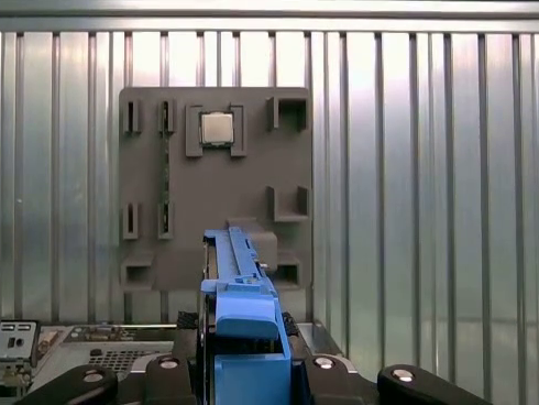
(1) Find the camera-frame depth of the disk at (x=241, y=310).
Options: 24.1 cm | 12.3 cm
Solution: 12.3 cm
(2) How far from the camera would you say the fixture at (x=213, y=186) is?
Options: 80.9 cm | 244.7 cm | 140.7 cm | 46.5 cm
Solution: 46.5 cm
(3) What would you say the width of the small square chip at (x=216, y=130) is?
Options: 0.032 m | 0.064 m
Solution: 0.032 m
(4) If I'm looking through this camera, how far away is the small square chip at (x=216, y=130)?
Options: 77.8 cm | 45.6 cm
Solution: 45.6 cm
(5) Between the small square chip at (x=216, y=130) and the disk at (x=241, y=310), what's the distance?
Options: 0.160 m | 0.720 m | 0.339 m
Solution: 0.339 m
